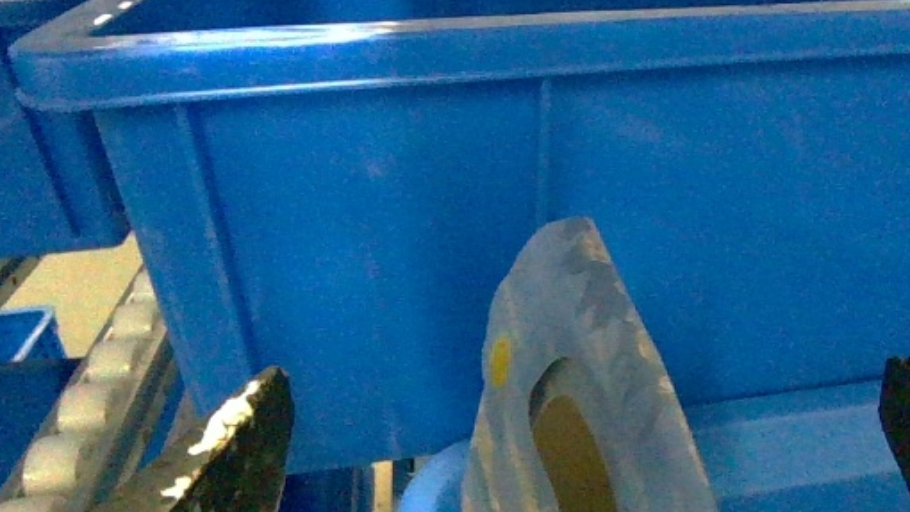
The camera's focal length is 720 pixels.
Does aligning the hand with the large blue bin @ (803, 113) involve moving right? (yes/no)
Yes.

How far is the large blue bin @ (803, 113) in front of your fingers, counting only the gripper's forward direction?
5.7 in.

